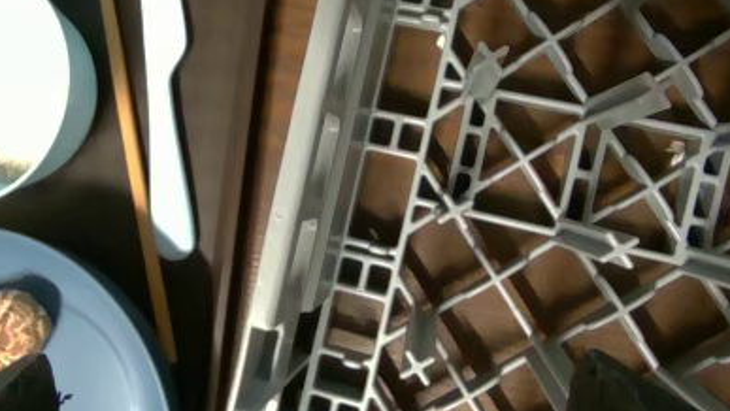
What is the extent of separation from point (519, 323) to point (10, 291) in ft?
0.838

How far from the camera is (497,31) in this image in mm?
285

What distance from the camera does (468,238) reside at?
0.925 ft

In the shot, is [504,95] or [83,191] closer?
[504,95]

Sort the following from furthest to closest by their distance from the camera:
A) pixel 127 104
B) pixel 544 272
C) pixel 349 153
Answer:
pixel 127 104 > pixel 544 272 > pixel 349 153

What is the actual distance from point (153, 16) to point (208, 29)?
0.030m

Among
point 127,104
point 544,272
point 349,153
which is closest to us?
point 349,153

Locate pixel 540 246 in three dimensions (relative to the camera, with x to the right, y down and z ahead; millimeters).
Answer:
(77, 18, 279)

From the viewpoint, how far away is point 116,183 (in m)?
0.313

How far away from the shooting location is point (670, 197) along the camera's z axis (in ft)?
0.904

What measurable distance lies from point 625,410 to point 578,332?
0.659 feet

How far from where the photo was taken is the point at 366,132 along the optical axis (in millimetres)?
283

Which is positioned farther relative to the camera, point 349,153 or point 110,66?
point 110,66

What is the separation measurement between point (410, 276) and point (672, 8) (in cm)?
16.8

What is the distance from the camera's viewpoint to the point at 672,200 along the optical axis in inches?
10.86

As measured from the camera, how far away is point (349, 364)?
293mm

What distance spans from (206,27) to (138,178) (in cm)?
8.5

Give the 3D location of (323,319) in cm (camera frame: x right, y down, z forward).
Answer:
(-2.0, 5.4, 29.2)

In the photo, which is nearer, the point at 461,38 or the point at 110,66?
the point at 461,38

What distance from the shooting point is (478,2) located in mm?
286

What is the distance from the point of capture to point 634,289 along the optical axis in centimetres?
27.9

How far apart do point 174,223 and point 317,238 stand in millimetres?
98

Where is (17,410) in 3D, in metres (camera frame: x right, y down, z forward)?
(-0.052, 0.031, 0.089)
